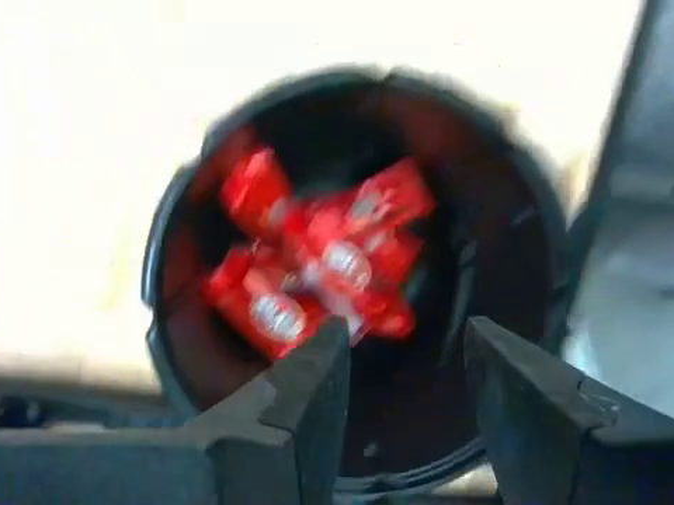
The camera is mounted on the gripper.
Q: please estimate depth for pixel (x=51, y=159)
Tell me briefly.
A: Looks like 0.271 meters.
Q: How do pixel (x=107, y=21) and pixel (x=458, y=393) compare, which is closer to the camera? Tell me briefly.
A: Pixel (x=458, y=393) is the nearer one.
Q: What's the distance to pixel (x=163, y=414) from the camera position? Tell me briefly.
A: Looks like 0.286 meters.
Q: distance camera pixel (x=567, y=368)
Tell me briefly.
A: 0.074 meters or so.
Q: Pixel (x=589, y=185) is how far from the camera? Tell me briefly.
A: Pixel (x=589, y=185) sits about 0.329 meters away.
